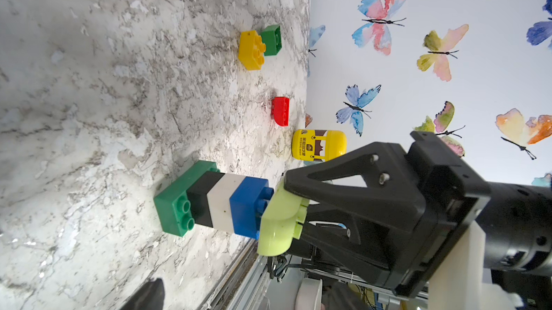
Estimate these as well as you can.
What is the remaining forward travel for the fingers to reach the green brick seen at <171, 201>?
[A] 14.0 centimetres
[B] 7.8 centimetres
B
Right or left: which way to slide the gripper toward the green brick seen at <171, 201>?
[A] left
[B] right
A
